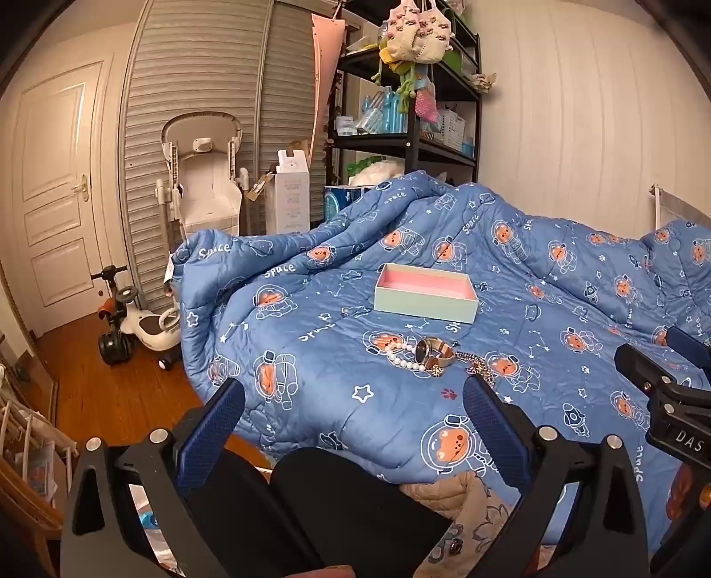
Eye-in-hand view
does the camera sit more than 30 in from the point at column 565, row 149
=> Yes
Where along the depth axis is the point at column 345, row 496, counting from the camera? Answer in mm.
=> 246 mm
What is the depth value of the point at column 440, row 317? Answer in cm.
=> 50.5 cm
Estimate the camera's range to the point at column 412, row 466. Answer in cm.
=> 24.8 cm
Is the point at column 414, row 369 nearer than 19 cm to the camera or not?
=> No
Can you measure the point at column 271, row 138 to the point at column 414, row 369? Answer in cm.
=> 180.3 cm
